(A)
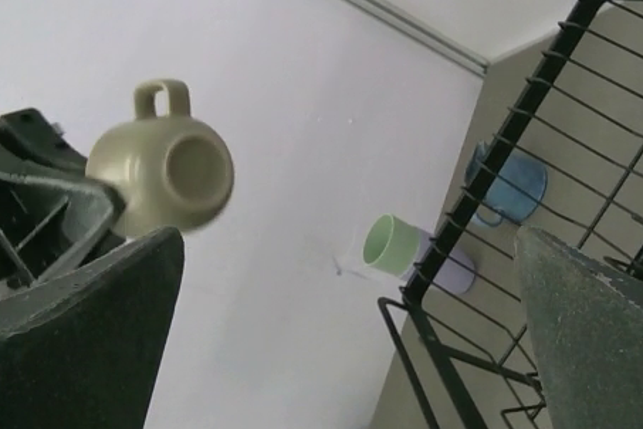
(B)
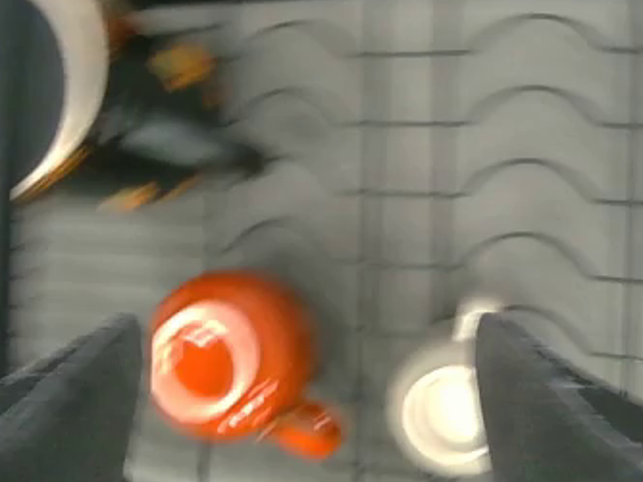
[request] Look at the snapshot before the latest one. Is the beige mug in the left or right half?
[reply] left
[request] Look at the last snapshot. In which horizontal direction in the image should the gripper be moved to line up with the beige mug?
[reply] right
